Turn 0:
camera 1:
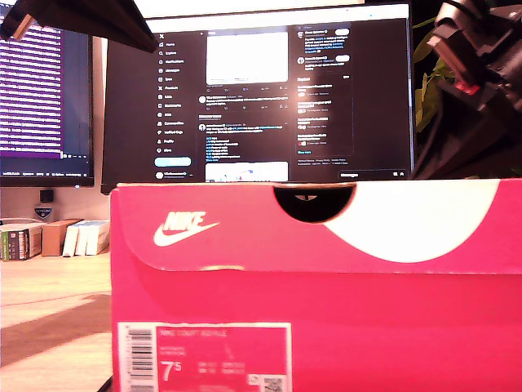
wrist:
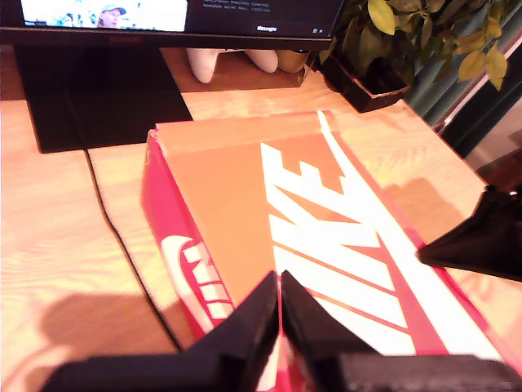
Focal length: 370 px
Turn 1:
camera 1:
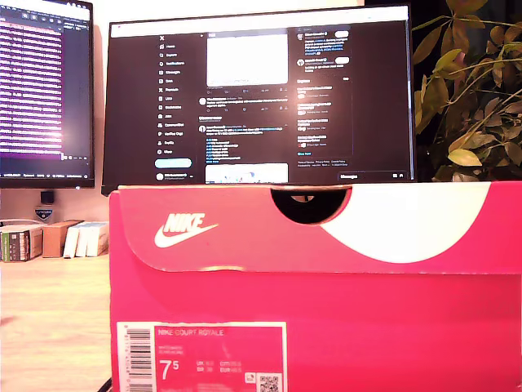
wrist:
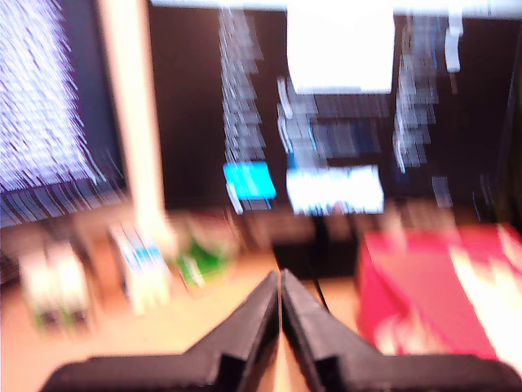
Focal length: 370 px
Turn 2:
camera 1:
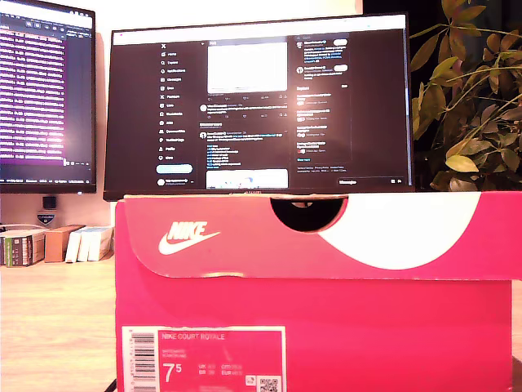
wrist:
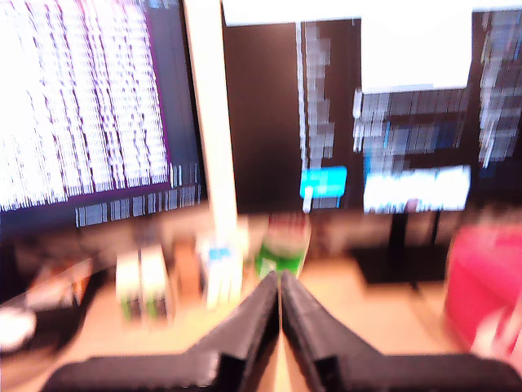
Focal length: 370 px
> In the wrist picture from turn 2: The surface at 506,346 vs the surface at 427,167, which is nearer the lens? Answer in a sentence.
The nearer to the camera, of the surface at 506,346 and the surface at 427,167, is the surface at 506,346.
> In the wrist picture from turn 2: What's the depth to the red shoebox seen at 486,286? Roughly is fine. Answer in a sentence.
In camera coordinates, the red shoebox seen at 486,286 has a depth of 371 millimetres.
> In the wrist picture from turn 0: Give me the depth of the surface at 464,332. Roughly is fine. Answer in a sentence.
The camera sees the surface at 464,332 at a depth of 318 millimetres.
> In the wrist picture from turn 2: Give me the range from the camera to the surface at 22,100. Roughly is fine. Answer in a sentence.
The distance between the lens and the surface at 22,100 is 453 millimetres.
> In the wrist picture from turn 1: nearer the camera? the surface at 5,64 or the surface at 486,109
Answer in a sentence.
Comparing the surface at 5,64 with the surface at 486,109, the nearer to the camera is the surface at 5,64.
